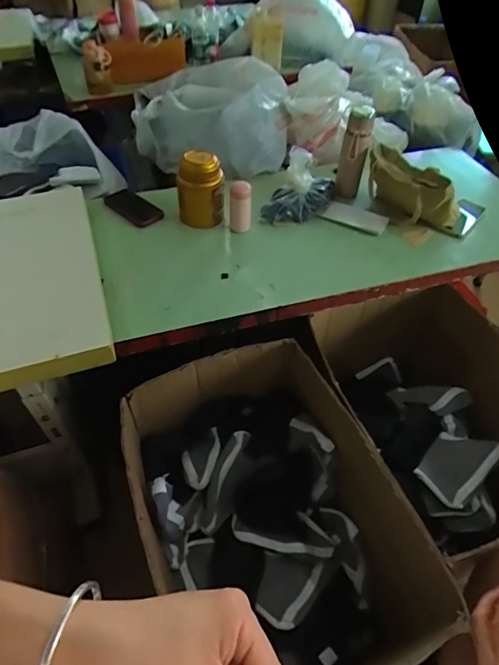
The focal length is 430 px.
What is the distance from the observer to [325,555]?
107.7 cm

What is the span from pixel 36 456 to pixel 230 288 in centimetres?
67.7

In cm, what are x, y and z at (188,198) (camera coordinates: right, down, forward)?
(-14.7, -32.3, 104.2)

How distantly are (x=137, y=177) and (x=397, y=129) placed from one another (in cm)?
84.6

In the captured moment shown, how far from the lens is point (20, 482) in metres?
1.164

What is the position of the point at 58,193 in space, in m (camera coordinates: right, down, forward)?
(-0.488, -0.355, 1.105)

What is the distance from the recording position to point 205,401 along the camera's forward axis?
1151 millimetres

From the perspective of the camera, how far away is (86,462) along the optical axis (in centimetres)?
124.6

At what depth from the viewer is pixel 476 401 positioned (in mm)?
1229

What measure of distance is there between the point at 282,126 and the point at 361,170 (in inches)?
12.71

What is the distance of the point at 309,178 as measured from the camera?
1.110 meters

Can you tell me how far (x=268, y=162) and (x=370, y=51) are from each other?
1.154 metres

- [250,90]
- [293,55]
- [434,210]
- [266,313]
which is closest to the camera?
[266,313]

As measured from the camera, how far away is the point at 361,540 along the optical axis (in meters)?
1.103

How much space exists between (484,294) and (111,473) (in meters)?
1.756

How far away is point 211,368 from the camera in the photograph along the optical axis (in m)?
1.048

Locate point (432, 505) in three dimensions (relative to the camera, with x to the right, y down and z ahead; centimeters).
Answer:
(44.7, 42.1, 105.2)

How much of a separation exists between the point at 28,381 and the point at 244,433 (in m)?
0.567

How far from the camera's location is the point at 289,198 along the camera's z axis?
3.640ft

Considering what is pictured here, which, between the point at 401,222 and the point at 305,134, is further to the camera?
the point at 305,134

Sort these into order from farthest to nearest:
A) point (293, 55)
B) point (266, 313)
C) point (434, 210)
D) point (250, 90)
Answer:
point (293, 55), point (250, 90), point (434, 210), point (266, 313)

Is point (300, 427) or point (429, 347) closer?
point (300, 427)

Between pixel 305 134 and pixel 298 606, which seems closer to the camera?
pixel 298 606
